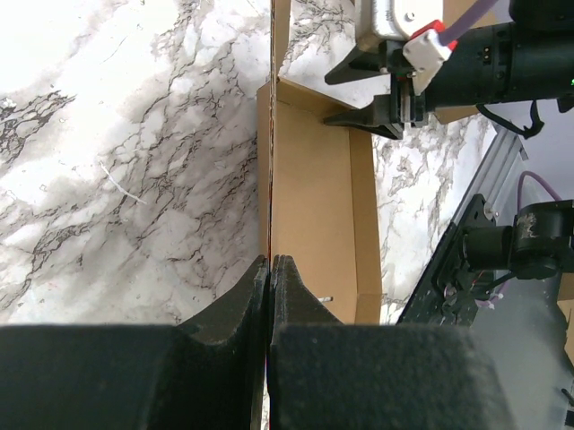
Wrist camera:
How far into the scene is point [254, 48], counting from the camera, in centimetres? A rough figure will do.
34

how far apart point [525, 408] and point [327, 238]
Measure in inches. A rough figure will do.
20

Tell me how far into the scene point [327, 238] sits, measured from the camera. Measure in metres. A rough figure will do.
0.36

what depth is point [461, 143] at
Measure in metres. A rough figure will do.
0.56

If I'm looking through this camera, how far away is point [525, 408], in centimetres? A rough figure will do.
59

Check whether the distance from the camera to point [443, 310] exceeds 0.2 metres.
yes

